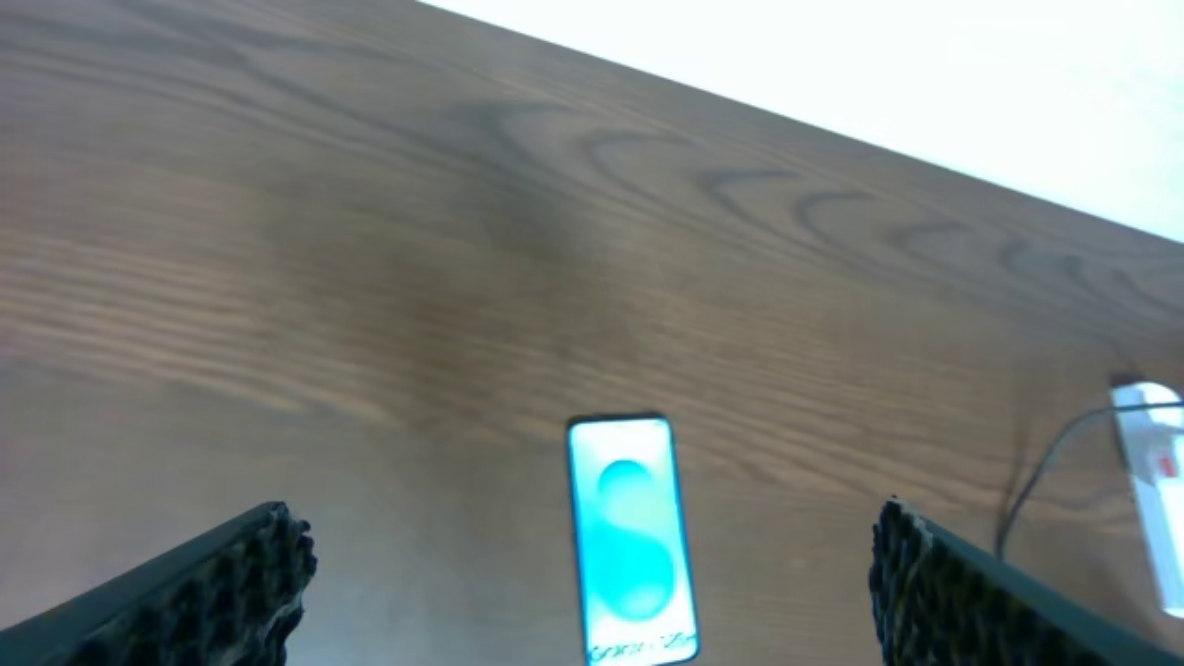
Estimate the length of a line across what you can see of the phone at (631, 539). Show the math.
Physical size ~ 7.4 cm
Edge pixels: (575, 544), (684, 535)
Size in the image = sqrt((684 - 575)**2 + (544 - 535)**2) = 109 px
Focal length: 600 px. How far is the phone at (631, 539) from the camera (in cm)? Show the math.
Depth = focal length * physical size / size in the image = 600 * 7.4 / 109 = 40.7 cm
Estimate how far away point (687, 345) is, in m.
0.463
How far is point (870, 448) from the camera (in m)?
0.481
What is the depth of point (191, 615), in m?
0.072
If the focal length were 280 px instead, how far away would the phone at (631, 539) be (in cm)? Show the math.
Depth = focal length * physical size / size in the image = 280 * 7.4 / 109 = 19.0 cm
